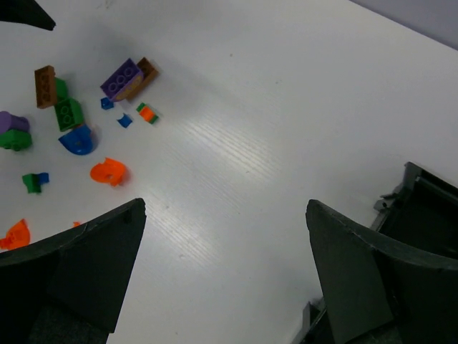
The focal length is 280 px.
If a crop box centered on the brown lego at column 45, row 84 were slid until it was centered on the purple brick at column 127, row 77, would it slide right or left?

Right

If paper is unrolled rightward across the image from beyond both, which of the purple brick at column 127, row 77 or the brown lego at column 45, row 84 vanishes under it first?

The brown lego

